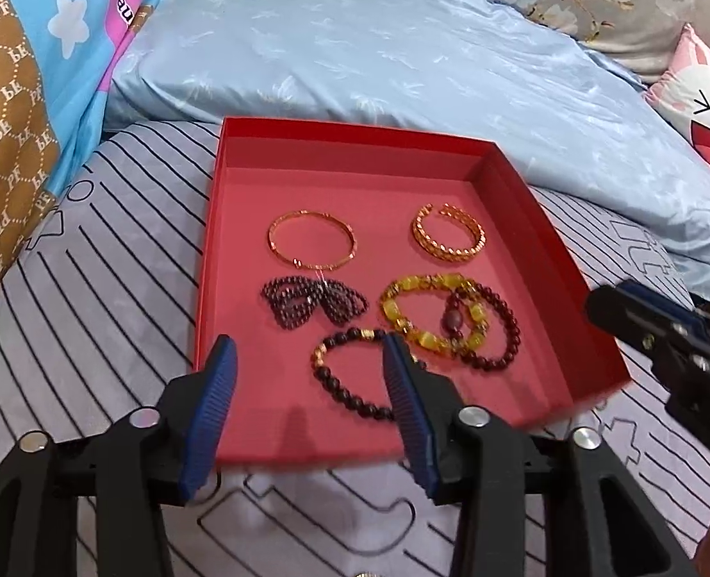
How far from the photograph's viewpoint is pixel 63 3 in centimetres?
19.3

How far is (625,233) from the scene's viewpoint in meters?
0.39

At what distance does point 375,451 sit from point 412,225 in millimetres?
197

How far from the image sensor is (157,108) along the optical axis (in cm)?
32.2

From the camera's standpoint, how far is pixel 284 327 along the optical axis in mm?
229

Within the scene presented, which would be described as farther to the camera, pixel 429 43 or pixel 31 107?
pixel 429 43

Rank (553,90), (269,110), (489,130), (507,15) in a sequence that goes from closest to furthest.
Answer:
(269,110)
(489,130)
(553,90)
(507,15)

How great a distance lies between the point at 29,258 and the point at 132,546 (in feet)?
0.83

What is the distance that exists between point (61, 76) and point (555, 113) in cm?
59.4

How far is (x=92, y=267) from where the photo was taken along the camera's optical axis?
21.6 centimetres

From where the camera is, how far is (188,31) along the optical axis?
377 millimetres

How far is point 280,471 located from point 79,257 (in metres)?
0.19

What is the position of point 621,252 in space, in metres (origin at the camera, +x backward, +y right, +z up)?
(-0.361, 0.296, 0.029)

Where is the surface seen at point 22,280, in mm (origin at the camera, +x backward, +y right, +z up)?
(-193, -218, -2)

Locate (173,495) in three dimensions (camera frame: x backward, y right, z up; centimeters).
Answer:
(-6.5, -3.4, -4.2)

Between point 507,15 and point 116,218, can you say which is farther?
point 507,15

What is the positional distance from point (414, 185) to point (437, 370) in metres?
0.17

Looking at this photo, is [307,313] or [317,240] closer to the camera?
[307,313]

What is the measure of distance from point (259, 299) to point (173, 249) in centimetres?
7.0

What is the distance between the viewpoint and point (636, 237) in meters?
0.39

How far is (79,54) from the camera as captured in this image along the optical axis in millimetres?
240

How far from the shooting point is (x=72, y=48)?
0.23 meters

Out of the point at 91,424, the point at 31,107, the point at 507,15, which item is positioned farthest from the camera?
the point at 507,15
